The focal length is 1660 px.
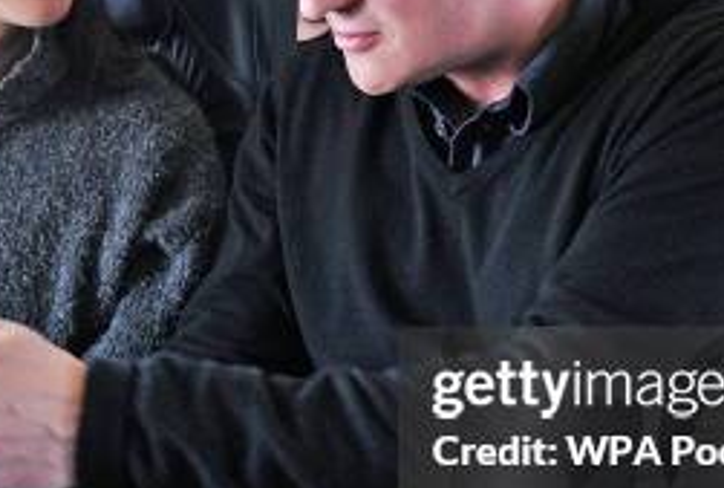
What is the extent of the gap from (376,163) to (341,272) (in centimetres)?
12

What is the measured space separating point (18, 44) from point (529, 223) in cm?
84

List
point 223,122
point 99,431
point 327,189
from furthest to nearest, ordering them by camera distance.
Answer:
point 223,122
point 327,189
point 99,431

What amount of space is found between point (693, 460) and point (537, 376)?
0.65 feet

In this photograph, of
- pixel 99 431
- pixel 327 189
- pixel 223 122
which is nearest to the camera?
pixel 99 431

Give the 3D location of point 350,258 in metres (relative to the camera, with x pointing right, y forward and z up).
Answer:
(-0.01, 1.76, -0.02)

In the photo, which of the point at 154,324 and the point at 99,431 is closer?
the point at 99,431

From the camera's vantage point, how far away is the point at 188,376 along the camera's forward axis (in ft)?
5.00

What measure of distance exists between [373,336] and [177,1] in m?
0.69

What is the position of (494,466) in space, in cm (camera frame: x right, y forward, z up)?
(12, 150, -20)

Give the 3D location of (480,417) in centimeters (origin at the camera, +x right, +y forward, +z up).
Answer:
(11, 150, -16)

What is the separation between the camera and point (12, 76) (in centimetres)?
206

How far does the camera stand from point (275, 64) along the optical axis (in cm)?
221

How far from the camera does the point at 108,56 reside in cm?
211

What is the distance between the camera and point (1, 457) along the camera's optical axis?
1.48 metres

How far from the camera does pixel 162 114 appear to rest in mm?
2074

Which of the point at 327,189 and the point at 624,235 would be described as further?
the point at 327,189

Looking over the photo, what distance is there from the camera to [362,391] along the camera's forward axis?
1524 mm

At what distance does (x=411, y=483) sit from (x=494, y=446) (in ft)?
0.27

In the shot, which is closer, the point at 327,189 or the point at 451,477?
the point at 451,477

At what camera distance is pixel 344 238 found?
1.77 metres

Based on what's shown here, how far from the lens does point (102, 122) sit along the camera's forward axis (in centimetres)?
207

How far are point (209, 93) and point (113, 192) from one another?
223 mm
